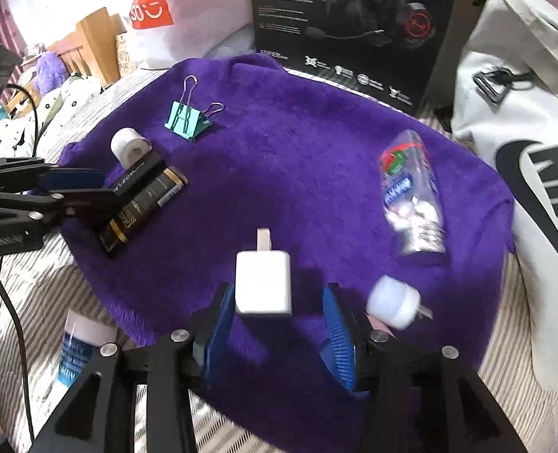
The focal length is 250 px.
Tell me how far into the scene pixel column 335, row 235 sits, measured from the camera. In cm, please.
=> approximately 14.4 cm
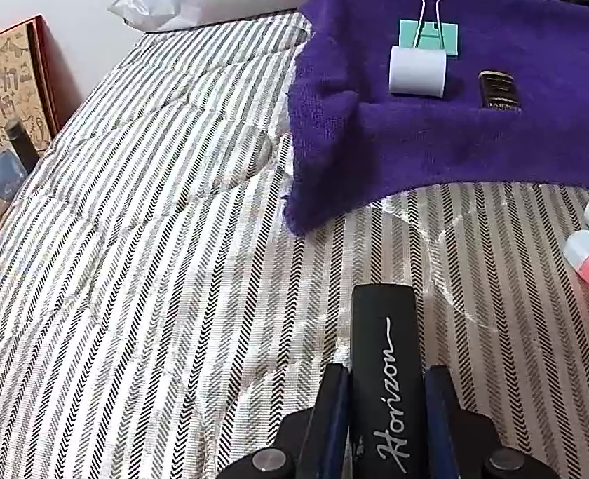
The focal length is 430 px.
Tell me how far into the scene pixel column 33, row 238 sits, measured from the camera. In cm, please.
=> approximately 20.8 cm
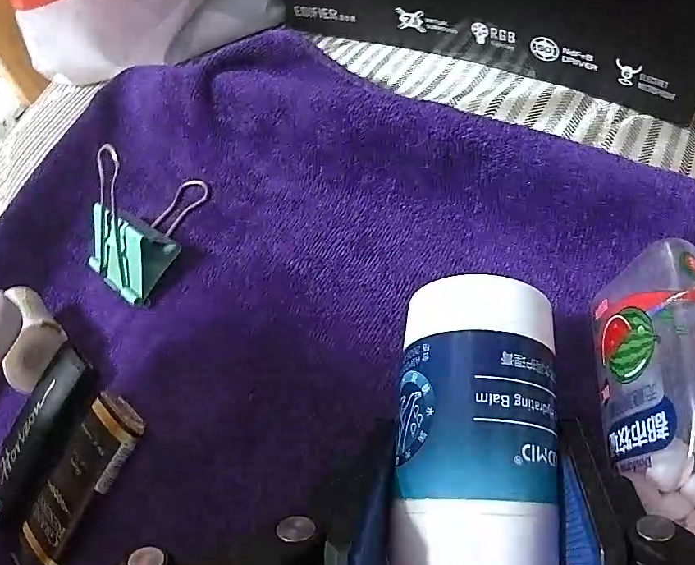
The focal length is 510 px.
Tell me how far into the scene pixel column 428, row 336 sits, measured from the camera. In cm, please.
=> approximately 10.4 cm
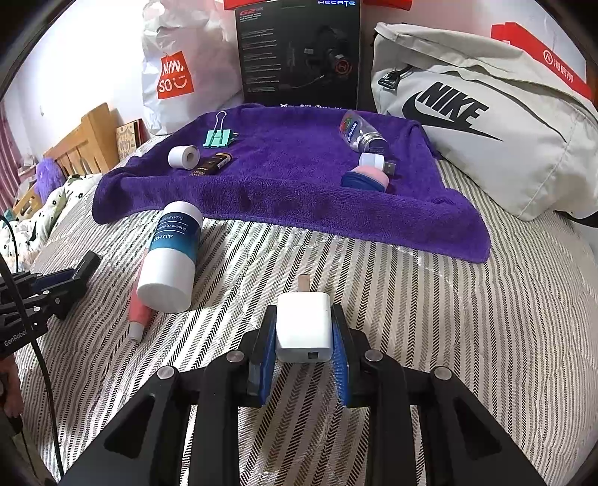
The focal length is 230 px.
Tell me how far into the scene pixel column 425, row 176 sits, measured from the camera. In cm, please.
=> approximately 16.8 cm
